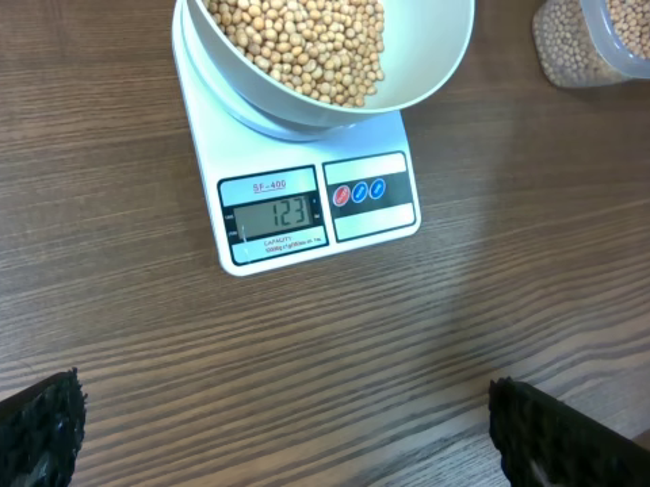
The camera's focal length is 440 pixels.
Is the TCP nearer the scale at pixel 310,188 or the bowl at pixel 427,25? -> the scale
